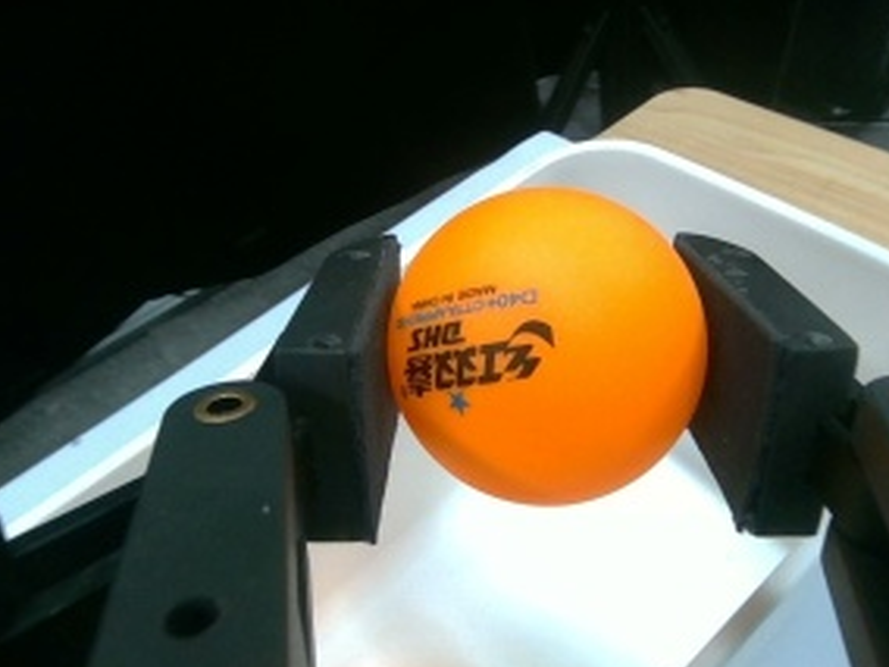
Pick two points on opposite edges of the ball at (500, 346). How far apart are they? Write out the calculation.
True size ≈ 4.0 cm
Edge pixels: (389, 346), (705, 346)
Apparent size = 705 - 389 = 316 px
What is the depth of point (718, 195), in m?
0.152
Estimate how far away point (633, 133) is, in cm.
37.1
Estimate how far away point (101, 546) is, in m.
0.068
